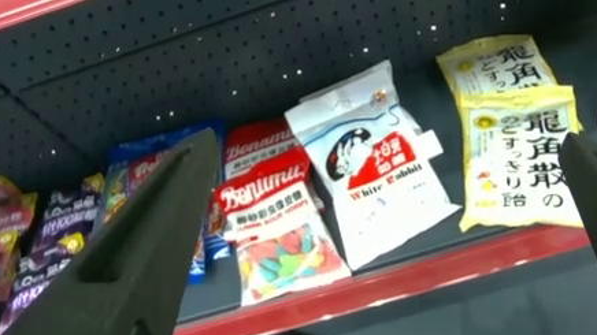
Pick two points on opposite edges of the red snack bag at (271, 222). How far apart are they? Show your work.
Physical size ~ 15.6 cm
Edges: (252, 169), (296, 290)
Size in pixels = sqrt((296 - 252)**2 + (290 - 169)**2) = 129 px
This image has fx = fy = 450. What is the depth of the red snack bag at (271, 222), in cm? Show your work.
Distance = focal length * physical size / size in pixels = 450 * 15.6 / 129 = 54.4 cm
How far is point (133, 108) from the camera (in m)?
0.61
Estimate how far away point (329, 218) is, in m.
0.54
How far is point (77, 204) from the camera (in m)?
0.63
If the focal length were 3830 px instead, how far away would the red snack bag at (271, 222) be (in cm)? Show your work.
Distance = focal length * physical size / size in pixels = 3830 * 15.6 / 129 = 463.2 cm
